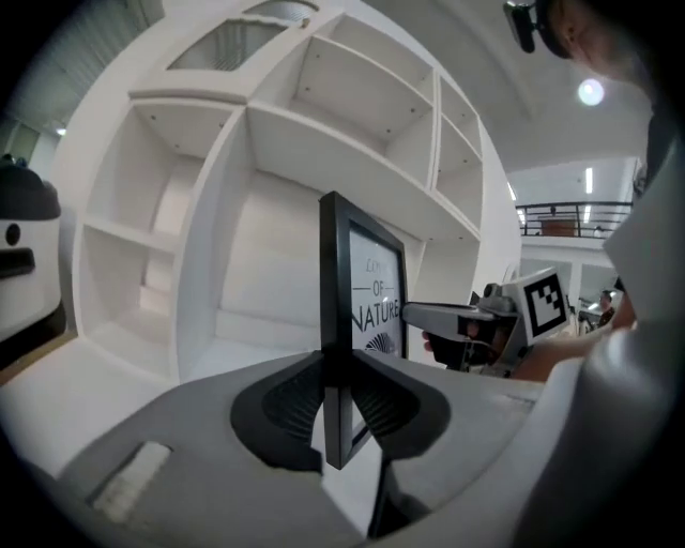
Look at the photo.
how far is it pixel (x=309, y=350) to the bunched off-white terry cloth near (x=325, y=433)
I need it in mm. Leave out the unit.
No bunched off-white terry cloth in this image
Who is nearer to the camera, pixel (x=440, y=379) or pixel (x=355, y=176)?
pixel (x=440, y=379)
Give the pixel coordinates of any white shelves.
(x=321, y=138)
